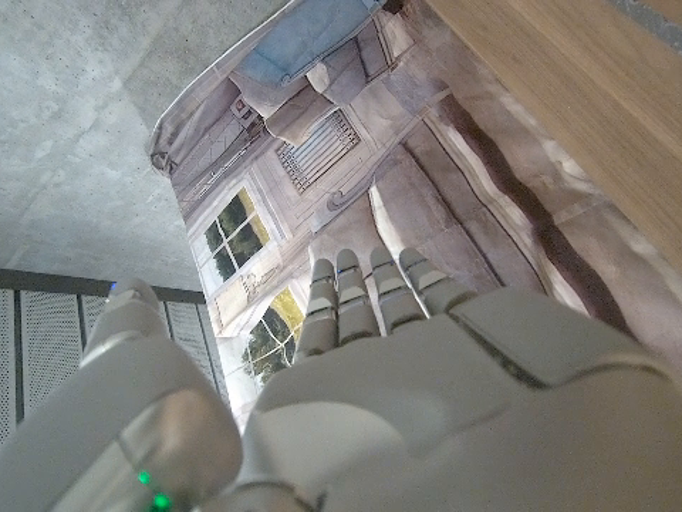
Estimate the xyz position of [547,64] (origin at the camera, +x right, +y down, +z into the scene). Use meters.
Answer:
(0.267, -0.227, 0.431)

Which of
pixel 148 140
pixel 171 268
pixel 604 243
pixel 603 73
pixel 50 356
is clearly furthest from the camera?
pixel 171 268

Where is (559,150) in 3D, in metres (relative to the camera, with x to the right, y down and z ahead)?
(0.343, -0.153, 0.524)

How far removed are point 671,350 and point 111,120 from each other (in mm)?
1258

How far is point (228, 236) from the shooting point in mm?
835

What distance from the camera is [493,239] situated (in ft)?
1.65

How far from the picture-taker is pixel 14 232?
1023 millimetres

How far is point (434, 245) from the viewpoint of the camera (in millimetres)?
522

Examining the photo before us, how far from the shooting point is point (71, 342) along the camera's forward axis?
1165 millimetres

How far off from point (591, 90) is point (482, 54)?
256mm

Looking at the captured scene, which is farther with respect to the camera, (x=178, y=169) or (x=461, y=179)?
(x=178, y=169)

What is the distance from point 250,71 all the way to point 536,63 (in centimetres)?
66.8

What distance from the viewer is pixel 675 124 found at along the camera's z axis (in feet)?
1.01

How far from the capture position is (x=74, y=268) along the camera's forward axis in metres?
1.27

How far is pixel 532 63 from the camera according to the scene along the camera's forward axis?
18.21 inches

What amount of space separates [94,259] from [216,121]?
85.6cm

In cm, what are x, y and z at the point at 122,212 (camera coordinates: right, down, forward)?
(-82.6, -14.9, 116.6)

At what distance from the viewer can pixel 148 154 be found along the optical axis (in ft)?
3.36

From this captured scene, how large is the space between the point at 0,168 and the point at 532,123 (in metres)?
1.30

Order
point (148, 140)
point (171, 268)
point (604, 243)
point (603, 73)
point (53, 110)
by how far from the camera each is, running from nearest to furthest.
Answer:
point (603, 73), point (604, 243), point (53, 110), point (148, 140), point (171, 268)

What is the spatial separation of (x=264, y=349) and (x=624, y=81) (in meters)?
0.70

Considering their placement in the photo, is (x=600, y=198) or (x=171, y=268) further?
(x=171, y=268)

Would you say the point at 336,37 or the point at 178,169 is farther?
the point at 178,169
